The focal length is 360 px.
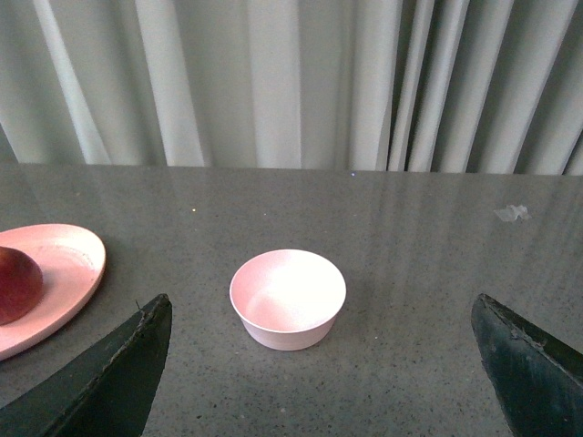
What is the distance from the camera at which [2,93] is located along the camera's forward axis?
0.692 meters

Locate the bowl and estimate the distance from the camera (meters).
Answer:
(289,299), 0.432 meters

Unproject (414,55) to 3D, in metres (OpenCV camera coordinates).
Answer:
(0.195, -0.269, 0.576)

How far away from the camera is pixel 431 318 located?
15.92 inches

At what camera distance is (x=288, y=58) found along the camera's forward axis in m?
0.612

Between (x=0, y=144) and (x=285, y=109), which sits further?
(x=0, y=144)

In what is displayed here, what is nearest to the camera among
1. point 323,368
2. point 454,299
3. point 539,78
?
point 323,368

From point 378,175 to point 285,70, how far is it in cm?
26.9

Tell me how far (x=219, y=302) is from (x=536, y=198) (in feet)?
1.889

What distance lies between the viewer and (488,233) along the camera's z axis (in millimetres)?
544

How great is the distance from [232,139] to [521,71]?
525 mm

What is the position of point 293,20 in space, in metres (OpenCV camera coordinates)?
(0.003, -0.323, 0.575)

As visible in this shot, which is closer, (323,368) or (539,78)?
(323,368)

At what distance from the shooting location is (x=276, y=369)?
1.156ft

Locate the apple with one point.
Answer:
(18, 285)

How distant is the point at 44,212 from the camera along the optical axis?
0.604 m

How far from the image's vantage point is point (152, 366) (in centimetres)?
8.7

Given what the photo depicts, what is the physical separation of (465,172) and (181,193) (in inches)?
22.05

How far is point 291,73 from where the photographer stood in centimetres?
62.4
